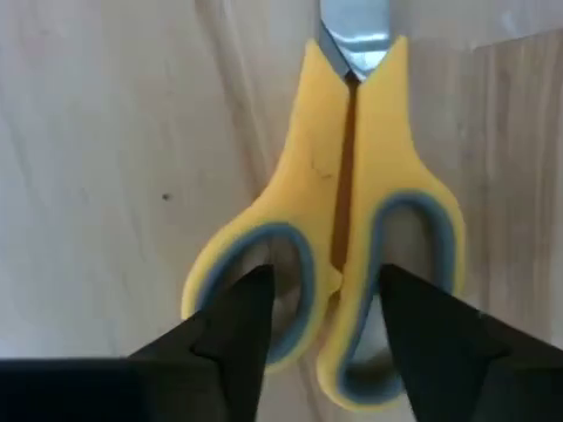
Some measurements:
- Determine whether the spot at [101, 245] is located at a distance greater than 4 cm from the camera.
- yes
- the depth at the spot at [511, 94]? No need to be exact. Use a full sentence.
- The range from the camera to the spot at [511, 94] is 8 cm.
- Find the distance between the spot at [96, 291] and the camera. No need to be exact. Use a full sentence.
- In camera coordinates, the spot at [96, 291] has a depth of 9 cm.
- From the camera, how far is the spot at [272, 171]? No need to be exact. Use a full sentence.
- The range from the camera to the spot at [272, 171] is 8 cm.
- From the spot at [101, 245], how far is the spot at [272, 171]? No need to be exact. Use a full sentence.
- The distance from the spot at [101, 245] to the spot at [272, 171] is 4 cm.
- So how far away from us is the spot at [26, 169] in this picture? No need to be exact. Use a full sentence.
- As far as I can tell, the spot at [26, 169] is 9 cm from the camera.
- I'd like the distance from the camera to the spot at [304, 372]. No need to be exact. Use a full sentence.
- The spot at [304, 372] appears at a camera distance of 10 cm.
- Guess how far the spot at [151, 34] is from the lens. No need to be exact. Use a full sentence.
- The spot at [151, 34] has a depth from the camera of 8 cm.
